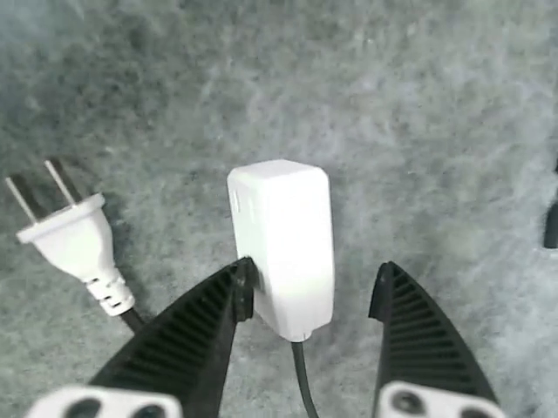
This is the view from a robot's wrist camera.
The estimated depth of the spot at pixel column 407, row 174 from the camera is 14cm.
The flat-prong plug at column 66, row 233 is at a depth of 12cm.
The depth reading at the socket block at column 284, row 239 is 11cm.
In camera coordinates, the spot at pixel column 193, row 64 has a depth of 12cm.
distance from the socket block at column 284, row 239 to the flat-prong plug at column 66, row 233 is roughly 7cm
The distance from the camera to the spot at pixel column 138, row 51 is 12cm.
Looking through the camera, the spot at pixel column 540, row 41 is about 13cm away.
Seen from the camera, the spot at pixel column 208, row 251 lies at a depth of 14cm.
